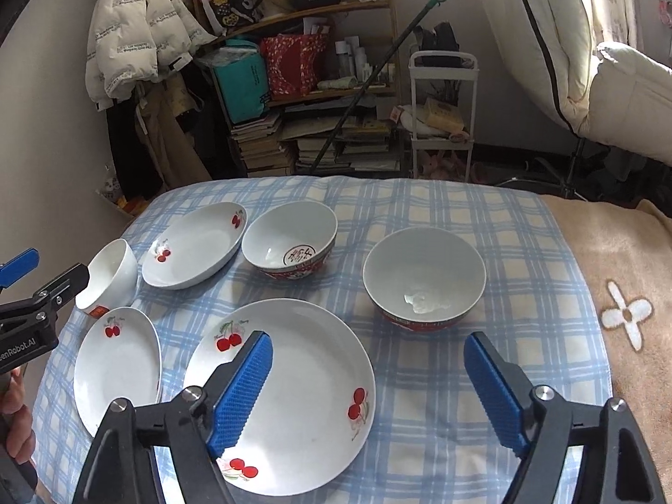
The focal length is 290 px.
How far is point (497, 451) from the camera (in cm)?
18.0
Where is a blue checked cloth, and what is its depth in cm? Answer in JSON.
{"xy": [427, 482], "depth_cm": 17.1}
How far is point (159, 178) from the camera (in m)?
0.917
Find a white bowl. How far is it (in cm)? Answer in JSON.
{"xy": [424, 276], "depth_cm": 29.4}
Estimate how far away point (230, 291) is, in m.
0.314
